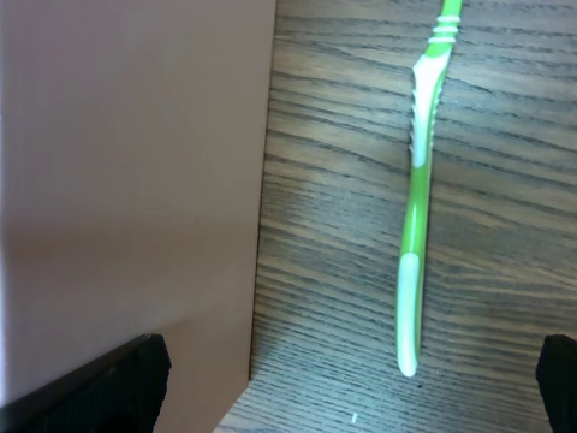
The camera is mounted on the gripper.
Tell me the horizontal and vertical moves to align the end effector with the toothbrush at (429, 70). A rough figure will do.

Right 3 cm, then up 6 cm.

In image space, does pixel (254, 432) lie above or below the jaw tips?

Below.

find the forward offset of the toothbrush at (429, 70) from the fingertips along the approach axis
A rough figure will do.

7 cm.

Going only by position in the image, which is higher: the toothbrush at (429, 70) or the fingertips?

The toothbrush at (429, 70).

